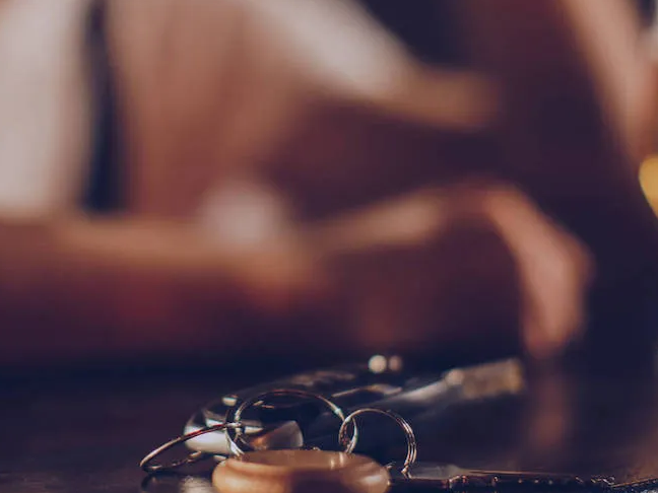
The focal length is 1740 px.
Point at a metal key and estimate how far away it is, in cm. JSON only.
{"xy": [484, 479], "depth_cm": 35.1}
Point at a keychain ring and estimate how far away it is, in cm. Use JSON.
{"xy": [257, 399], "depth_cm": 36.4}
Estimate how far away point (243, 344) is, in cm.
49.9
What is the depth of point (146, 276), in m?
0.499
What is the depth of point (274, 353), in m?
0.501
